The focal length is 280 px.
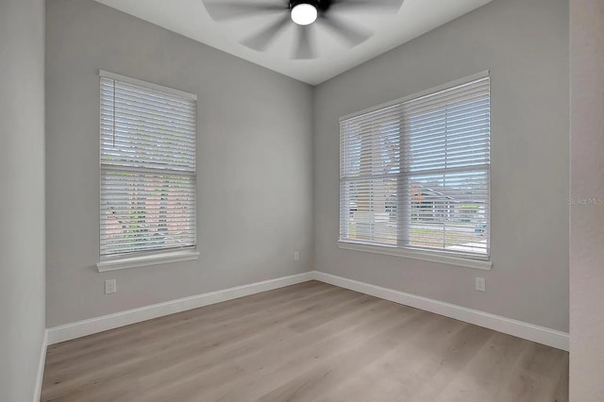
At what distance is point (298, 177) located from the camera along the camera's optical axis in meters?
4.26

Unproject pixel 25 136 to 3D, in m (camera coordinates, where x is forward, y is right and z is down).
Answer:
(1.37, -1.34, -0.31)

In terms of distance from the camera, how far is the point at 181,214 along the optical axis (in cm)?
312

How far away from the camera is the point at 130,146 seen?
2.77 m

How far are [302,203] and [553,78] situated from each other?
304cm

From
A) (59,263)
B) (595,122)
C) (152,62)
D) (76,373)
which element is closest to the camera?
(595,122)

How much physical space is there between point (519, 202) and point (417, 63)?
1794 mm

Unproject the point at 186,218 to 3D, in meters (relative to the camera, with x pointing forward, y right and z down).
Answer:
(3.15, -1.29, 0.19)

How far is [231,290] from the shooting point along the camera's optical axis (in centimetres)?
348

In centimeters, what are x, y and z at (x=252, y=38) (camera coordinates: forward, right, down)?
(222, -39, -128)

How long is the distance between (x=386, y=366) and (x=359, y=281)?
1.76 metres

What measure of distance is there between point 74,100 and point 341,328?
10.3 feet

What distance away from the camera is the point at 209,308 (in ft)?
10.4

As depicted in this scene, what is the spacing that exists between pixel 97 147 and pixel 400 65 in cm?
328

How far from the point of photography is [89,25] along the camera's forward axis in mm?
2535

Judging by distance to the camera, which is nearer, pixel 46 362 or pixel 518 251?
pixel 46 362

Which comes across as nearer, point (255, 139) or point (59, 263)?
point (59, 263)

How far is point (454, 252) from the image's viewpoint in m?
2.85

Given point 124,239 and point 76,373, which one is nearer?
point 76,373

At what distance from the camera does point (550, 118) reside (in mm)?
2301

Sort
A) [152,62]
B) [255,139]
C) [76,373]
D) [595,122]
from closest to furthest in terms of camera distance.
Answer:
[595,122] < [76,373] < [152,62] < [255,139]

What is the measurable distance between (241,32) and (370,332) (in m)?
3.00

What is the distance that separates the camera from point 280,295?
3615 mm
